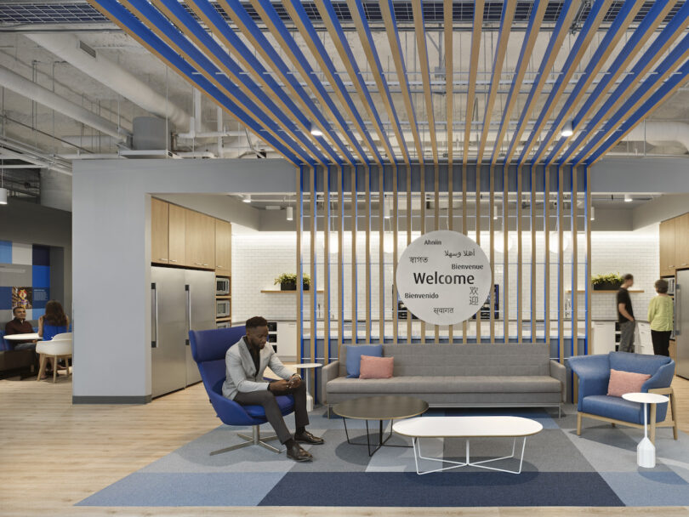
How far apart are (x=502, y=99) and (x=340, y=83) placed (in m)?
4.47

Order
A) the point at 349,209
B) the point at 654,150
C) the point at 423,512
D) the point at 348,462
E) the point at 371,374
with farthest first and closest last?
the point at 349,209 → the point at 654,150 → the point at 371,374 → the point at 348,462 → the point at 423,512

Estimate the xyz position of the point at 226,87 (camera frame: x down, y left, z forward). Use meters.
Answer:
(-1.25, 0.86, 4.50)

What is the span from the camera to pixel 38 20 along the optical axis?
4809 millimetres

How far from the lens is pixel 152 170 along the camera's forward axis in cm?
755

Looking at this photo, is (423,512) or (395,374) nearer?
(423,512)

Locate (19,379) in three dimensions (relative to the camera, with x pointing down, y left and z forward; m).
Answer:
(1.92, 5.15, 9.77)

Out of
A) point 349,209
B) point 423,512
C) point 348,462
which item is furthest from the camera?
point 349,209

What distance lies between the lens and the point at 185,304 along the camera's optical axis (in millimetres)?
8625

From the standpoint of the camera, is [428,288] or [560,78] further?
[428,288]

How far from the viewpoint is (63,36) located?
19.0ft

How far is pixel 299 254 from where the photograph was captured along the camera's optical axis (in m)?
7.31

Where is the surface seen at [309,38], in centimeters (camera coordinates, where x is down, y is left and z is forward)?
(-133, 21, 372)

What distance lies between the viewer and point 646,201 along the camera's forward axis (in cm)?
1107

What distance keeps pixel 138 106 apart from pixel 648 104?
6.68 meters

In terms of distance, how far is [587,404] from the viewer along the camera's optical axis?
571 cm

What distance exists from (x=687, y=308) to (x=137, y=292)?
7.83 meters

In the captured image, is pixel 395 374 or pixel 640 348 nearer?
pixel 395 374

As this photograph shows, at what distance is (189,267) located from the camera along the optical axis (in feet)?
29.1

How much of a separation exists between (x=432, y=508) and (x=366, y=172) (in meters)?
4.40

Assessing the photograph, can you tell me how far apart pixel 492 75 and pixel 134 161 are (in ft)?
16.1

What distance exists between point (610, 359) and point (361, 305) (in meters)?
6.64

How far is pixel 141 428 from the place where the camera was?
621 cm
